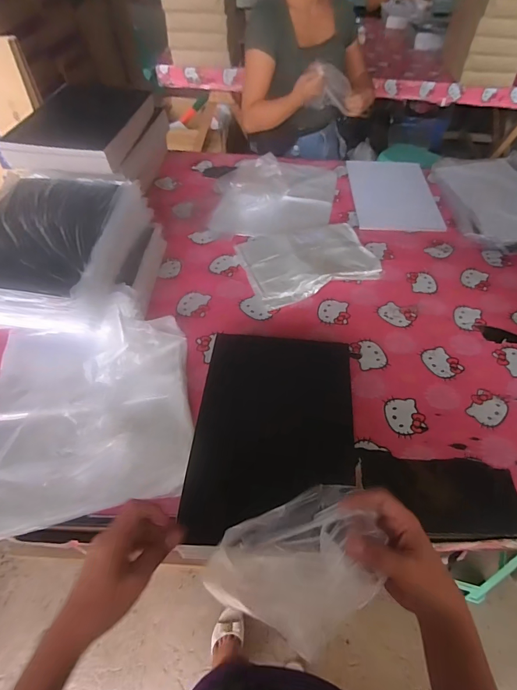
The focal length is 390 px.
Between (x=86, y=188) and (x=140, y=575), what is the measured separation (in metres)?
0.87

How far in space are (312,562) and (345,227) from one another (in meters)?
0.95

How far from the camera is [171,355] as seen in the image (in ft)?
2.68

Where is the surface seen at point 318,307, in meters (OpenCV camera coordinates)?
(0.150, -0.084, 0.919)

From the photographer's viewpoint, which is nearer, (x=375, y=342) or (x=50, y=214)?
(x=375, y=342)

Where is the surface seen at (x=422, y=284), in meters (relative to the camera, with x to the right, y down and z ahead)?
(0.429, -0.152, 0.967)

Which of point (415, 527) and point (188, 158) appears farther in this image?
point (188, 158)

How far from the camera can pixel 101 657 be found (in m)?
1.22

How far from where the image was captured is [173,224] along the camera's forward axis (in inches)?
45.82

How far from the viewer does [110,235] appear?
896 millimetres

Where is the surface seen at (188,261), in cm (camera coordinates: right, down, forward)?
(-17.1, -21.0, 106.0)

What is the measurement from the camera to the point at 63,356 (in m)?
0.82

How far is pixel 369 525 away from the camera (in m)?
0.35

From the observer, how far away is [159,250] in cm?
103.1

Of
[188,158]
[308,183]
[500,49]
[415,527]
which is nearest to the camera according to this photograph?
[415,527]

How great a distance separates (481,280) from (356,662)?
1.25 m

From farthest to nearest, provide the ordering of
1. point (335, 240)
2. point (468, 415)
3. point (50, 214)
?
point (335, 240), point (50, 214), point (468, 415)

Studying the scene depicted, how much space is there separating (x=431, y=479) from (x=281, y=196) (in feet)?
3.04

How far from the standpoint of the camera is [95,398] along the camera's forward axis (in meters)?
0.74

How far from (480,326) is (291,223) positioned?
57.8cm

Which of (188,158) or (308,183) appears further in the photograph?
(188,158)

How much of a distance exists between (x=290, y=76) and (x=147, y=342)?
1106 mm

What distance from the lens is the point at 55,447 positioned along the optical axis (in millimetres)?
682
